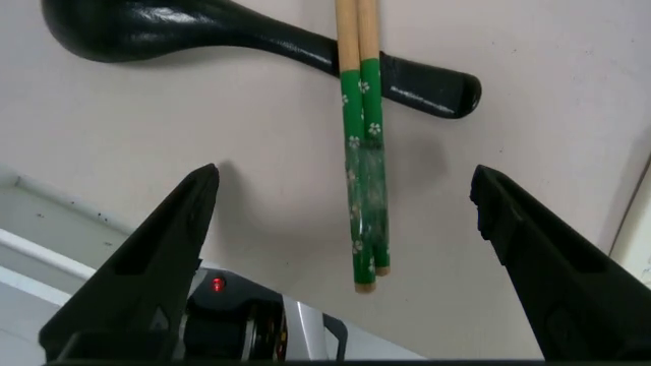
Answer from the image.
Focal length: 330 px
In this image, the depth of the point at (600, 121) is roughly 6 in.
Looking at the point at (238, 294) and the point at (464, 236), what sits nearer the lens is the point at (464, 236).
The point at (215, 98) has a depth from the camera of 5 in.
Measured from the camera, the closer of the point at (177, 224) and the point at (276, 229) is the point at (177, 224).
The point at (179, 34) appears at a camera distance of 4 in.
